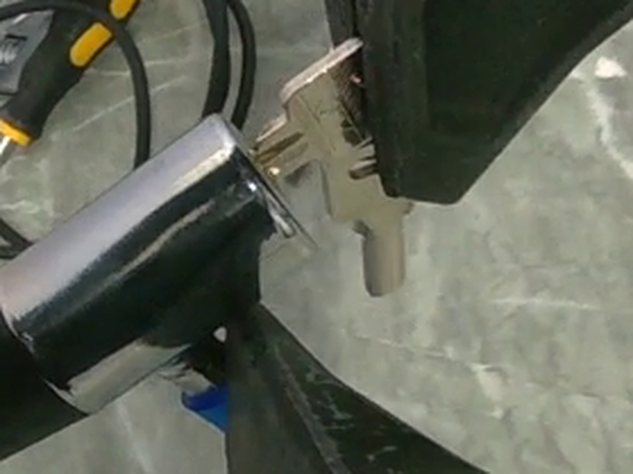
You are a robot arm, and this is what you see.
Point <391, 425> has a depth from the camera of 0.10 metres.
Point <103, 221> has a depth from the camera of 0.13 metres.
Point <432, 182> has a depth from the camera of 0.14 metres.
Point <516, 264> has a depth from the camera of 0.32 metres.
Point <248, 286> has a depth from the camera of 0.13 metres.
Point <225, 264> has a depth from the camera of 0.13 metres.
